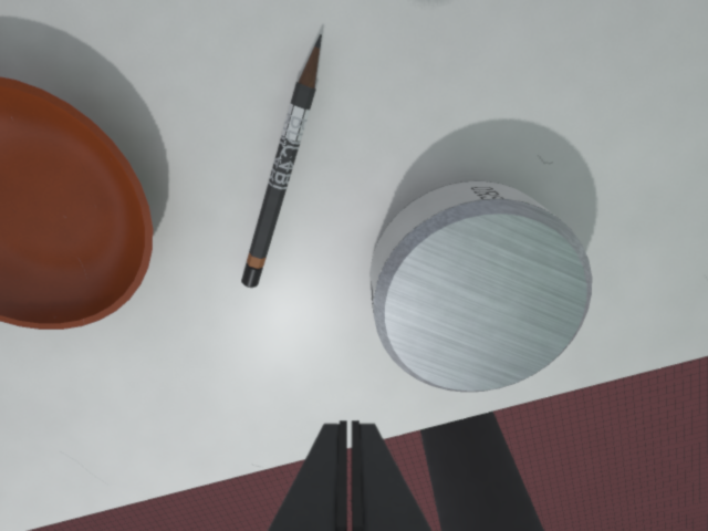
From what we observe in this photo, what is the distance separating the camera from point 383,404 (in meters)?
0.239

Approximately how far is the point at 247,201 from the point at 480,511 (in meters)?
0.351

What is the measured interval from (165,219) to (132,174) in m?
0.033

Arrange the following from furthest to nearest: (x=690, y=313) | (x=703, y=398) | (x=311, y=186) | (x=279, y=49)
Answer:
1. (x=703, y=398)
2. (x=690, y=313)
3. (x=311, y=186)
4. (x=279, y=49)

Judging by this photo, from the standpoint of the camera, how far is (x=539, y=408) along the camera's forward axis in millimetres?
1280

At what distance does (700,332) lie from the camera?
22.5 centimetres

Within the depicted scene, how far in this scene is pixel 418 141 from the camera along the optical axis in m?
0.184

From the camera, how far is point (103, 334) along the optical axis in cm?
21.7

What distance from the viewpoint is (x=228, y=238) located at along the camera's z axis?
19.9cm

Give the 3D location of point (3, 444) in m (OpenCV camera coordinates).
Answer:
(-0.184, 0.094, 0.243)

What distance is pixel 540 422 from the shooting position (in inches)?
51.17

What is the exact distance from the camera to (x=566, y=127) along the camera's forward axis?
184mm

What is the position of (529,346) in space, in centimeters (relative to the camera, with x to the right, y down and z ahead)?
(7.0, 3.2, 18.4)

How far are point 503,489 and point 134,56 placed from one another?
43.0 cm

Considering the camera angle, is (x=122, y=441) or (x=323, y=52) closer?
(x=323, y=52)

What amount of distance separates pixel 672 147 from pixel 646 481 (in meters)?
1.602

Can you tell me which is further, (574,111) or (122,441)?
(122,441)
